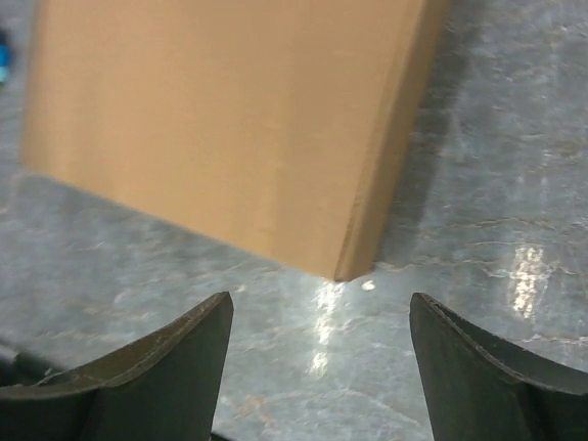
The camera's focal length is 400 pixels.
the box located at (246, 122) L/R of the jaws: left
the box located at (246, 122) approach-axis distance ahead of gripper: 11.5 centimeters
